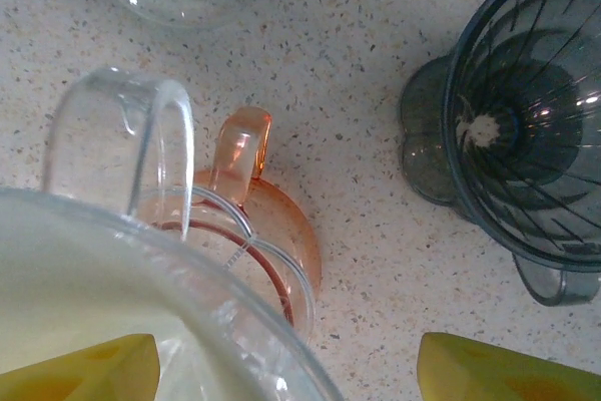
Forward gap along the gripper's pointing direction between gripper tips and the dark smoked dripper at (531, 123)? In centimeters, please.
12.1 cm.
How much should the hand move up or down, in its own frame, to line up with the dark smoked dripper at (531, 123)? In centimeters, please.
It's 2.5 cm up.
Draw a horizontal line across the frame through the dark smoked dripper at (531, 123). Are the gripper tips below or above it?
In the frame, the gripper tips are below the dark smoked dripper at (531, 123).
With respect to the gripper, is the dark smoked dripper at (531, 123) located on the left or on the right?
That's right.
